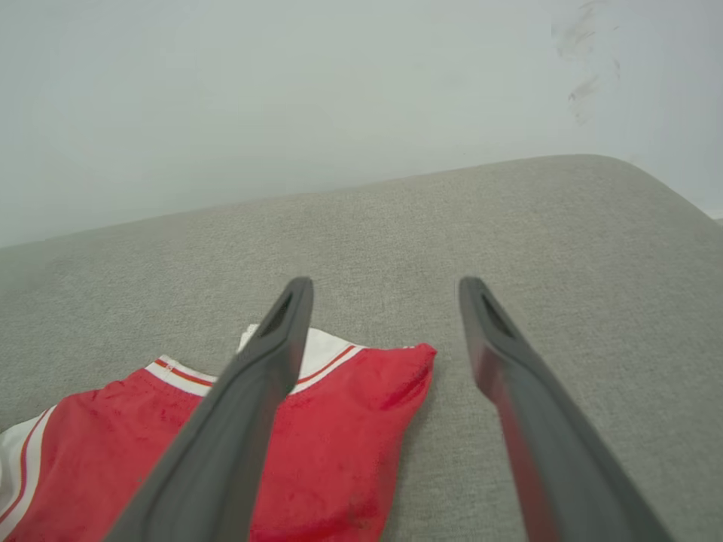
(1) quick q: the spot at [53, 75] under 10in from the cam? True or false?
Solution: False
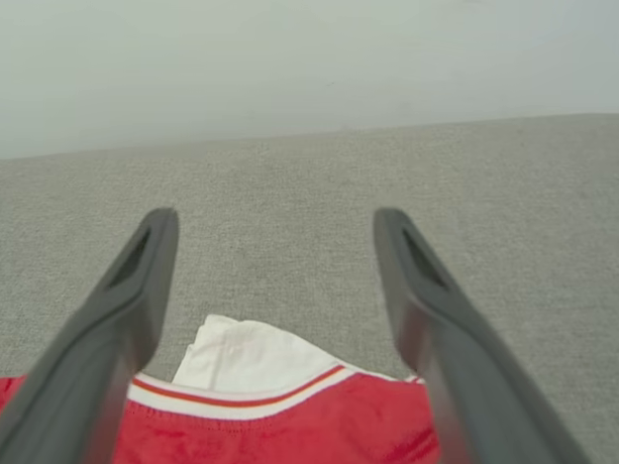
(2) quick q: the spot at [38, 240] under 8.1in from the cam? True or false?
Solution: False
